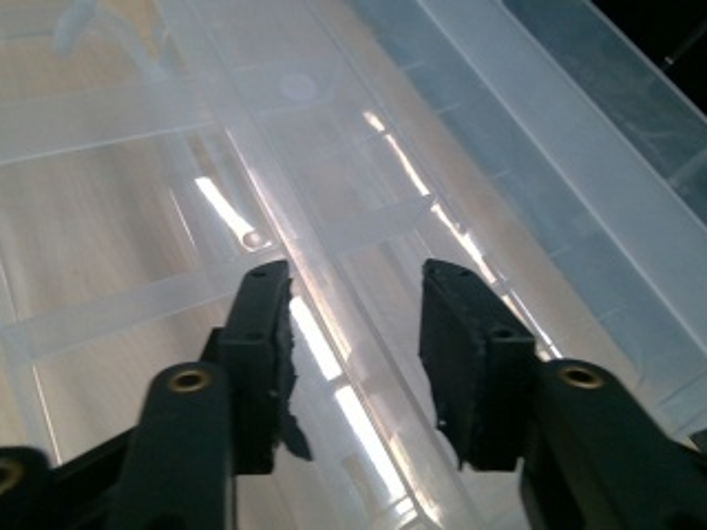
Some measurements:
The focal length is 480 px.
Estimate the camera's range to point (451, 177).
Around 16.1 in.
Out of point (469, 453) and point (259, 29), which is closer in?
Point (469, 453), by the look of it.
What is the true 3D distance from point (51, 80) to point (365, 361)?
12.3 in or so.
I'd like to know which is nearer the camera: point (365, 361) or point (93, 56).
Point (365, 361) is closer.
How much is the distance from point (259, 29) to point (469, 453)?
I get 17.6 in.
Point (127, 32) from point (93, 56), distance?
It comes to 1.5 in.
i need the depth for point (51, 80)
Estimated at 13.6 in.
